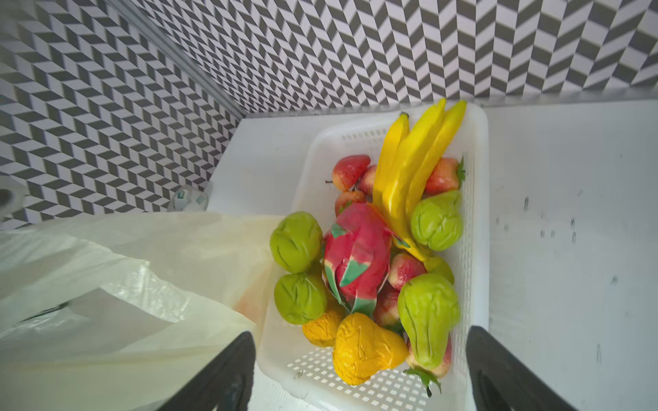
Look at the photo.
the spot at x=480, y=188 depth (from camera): 0.252m
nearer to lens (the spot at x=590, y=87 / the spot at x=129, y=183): The spot at x=590, y=87
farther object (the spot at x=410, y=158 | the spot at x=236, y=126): The spot at x=236, y=126
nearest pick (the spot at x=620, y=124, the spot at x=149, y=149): The spot at x=620, y=124
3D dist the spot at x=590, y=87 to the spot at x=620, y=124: 0.064m
